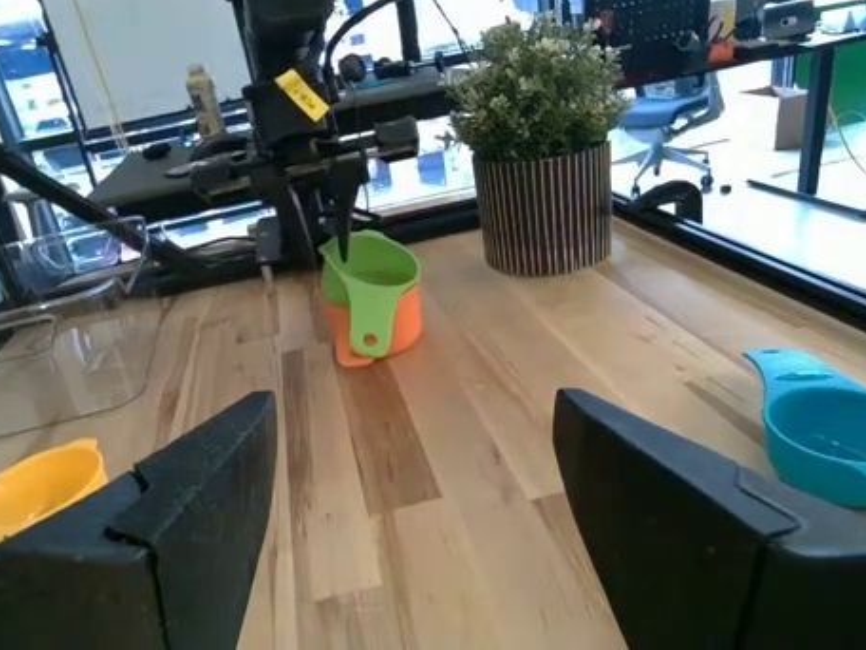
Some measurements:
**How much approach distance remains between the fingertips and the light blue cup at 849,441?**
Approx. 173 millimeters.

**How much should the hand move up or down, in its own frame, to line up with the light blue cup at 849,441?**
Go 116 millimeters down.

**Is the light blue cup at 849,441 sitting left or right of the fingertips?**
Easy: right.

